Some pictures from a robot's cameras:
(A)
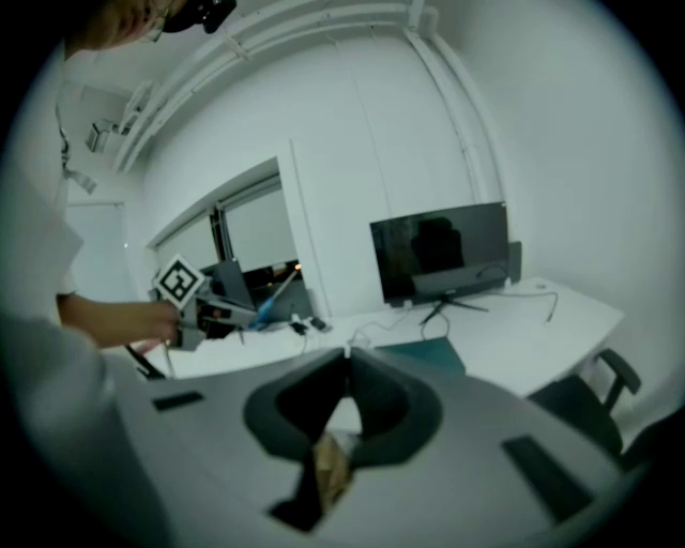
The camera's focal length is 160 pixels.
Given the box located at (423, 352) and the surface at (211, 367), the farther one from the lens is the surface at (211, 367).
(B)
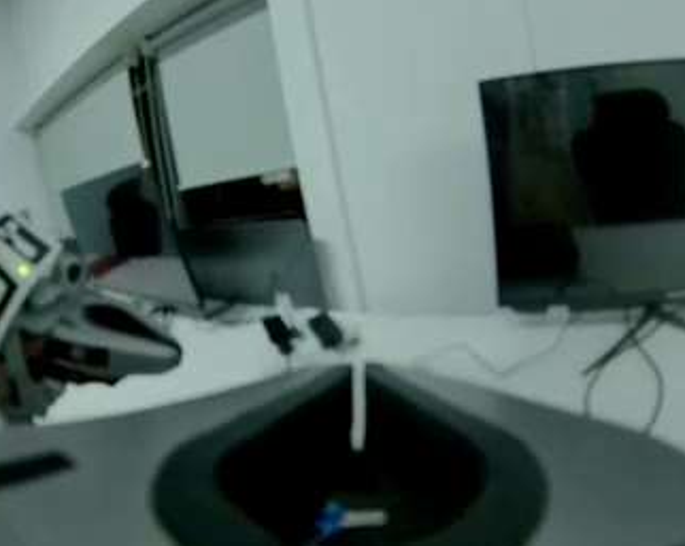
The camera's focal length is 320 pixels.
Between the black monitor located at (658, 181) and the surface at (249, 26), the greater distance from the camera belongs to the surface at (249, 26).
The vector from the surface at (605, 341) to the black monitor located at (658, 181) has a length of three hundred two millimetres.
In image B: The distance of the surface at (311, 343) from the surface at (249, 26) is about nine hundred sixty-one millimetres.
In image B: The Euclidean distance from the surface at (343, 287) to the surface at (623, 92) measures seven hundred fifteen millimetres.
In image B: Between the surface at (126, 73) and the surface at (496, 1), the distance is one thousand four hundred fifteen millimetres.
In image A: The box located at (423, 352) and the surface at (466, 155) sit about one thousand twenty-seven millimetres from each other.
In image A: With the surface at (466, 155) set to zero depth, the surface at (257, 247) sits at four hundred seventy-six millimetres.
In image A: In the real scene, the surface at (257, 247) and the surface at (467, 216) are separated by one thousand three hundred twenty-five millimetres, point to point.
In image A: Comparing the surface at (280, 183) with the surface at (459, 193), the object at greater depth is the surface at (280, 183).
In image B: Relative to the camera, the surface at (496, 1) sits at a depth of four hundred fifty-one millimetres.
